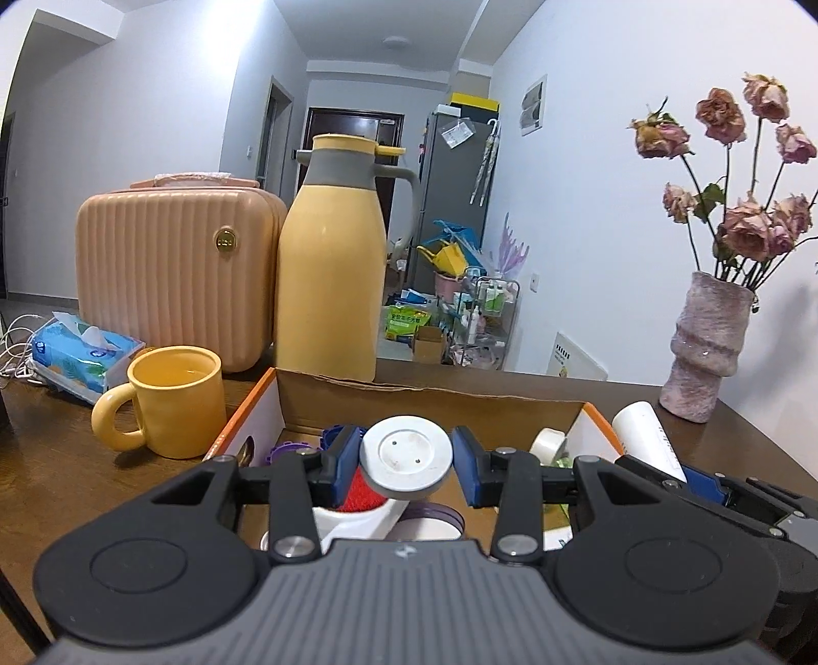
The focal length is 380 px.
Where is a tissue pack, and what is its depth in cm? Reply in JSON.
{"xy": [83, 358], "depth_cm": 31.1}
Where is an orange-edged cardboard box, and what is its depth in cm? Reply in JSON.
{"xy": [288, 405], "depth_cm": 36.7}
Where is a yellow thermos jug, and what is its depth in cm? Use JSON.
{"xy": [333, 236], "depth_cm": 41.5}
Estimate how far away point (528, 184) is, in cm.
202.5
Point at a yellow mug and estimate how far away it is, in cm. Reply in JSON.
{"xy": [174, 372], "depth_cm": 34.8}
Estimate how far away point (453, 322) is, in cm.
241.6
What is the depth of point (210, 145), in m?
2.159
